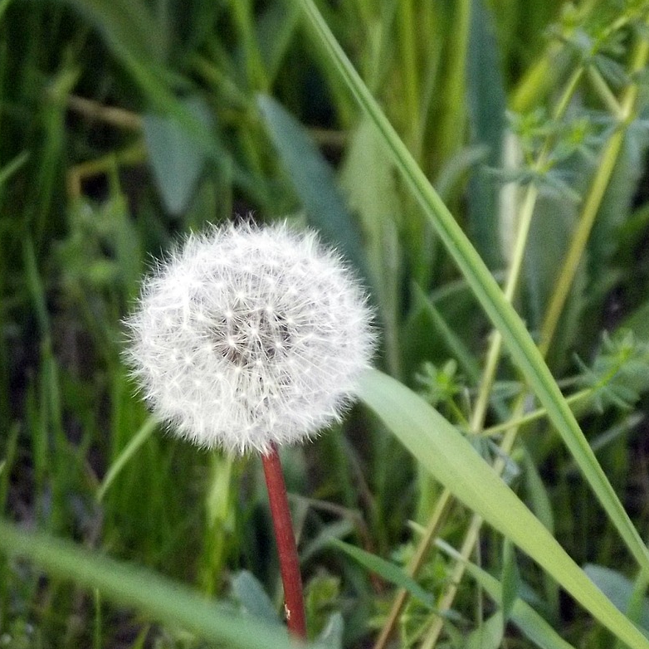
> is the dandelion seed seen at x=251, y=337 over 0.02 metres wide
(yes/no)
Yes.
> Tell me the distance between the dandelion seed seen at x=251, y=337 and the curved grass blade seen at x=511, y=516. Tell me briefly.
Best guess: 0.056 metres.
